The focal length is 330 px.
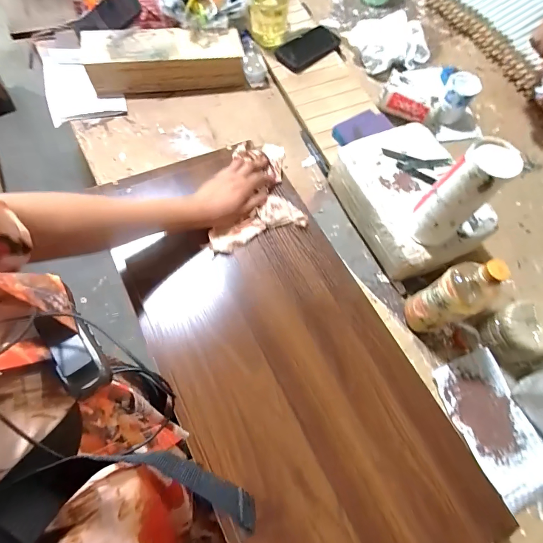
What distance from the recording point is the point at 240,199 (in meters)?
0.553

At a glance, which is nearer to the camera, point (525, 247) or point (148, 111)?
point (525, 247)

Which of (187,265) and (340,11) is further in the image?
(340,11)

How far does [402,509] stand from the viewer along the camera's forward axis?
0.435 m

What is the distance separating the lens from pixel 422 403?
490 mm

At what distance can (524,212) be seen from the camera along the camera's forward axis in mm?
757

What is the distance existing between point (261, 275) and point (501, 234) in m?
0.544

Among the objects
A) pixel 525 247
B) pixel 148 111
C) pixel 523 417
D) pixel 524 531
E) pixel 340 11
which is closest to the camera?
pixel 524 531

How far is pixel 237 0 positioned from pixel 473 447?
41.99 inches

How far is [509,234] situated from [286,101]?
59.4 centimetres

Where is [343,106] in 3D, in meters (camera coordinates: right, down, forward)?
(0.172, -0.396, 0.793)

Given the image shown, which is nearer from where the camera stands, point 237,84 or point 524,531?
point 524,531

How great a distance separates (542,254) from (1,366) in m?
0.914

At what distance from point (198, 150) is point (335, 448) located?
63.9 cm

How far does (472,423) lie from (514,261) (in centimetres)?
36.1

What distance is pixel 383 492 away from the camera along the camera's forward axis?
0.435 metres

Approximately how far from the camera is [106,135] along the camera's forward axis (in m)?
0.747

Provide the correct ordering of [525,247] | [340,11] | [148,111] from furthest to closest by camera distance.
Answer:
[340,11] > [148,111] > [525,247]

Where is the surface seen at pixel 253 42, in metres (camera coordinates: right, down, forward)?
(-0.048, -0.603, 0.873)

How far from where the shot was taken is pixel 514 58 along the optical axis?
87.0 centimetres

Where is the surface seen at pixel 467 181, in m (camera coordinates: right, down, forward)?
(0.259, -0.119, 0.438)

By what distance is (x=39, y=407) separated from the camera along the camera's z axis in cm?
18.5

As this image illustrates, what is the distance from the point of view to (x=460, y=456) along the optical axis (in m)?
0.474
